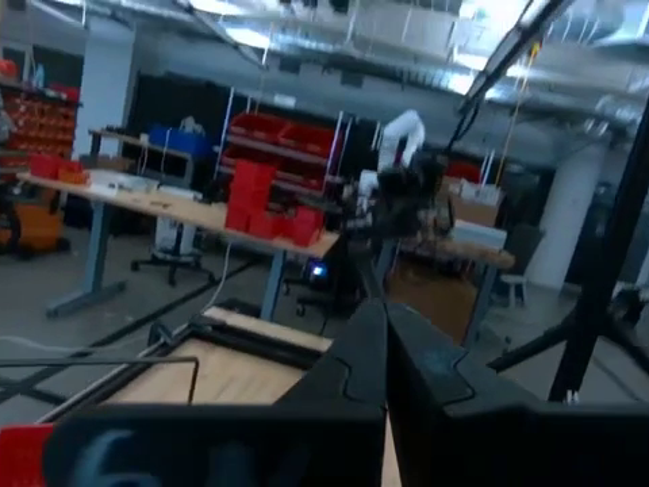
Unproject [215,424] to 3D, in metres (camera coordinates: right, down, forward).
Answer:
(-0.009, 0.014, 0.035)

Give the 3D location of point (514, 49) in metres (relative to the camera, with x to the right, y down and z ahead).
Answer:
(1.381, -1.409, 3.102)

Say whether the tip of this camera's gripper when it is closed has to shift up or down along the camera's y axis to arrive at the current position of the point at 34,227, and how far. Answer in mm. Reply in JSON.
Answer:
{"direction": "up", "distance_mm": 139}

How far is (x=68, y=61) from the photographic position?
4870 millimetres

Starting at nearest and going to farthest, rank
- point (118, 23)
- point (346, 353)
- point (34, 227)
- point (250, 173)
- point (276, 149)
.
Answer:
1. point (346, 353)
2. point (250, 173)
3. point (34, 227)
4. point (276, 149)
5. point (118, 23)

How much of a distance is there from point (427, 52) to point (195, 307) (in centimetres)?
318.9

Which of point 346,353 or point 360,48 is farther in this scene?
point 360,48

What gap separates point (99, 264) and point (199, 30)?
3091 mm

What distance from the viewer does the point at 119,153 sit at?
4.482m

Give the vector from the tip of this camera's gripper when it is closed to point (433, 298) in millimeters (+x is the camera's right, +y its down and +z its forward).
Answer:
(661, 319, 2574)

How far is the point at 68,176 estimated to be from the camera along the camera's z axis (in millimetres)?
2583

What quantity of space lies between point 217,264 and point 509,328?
272.9cm

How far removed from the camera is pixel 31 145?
3.905 m

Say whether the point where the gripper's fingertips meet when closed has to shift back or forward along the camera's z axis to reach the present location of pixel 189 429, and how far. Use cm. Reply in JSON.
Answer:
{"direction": "back", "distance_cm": 7.4}

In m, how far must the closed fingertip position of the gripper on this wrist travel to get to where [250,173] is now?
2.319

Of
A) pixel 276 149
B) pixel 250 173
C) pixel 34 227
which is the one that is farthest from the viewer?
pixel 276 149

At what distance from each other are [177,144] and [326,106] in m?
1.586

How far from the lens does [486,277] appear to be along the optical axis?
9.033 feet

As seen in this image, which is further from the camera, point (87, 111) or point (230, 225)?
point (87, 111)

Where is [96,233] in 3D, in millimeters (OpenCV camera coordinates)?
(-1463, -65, 2888)

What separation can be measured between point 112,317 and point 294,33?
10.889ft

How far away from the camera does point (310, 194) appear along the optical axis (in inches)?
154.32

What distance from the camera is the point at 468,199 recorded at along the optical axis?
261.4 cm

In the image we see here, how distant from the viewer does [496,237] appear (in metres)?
2.362

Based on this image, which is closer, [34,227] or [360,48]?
[34,227]

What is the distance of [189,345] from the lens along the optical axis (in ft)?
2.826

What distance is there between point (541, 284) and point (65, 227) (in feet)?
16.491
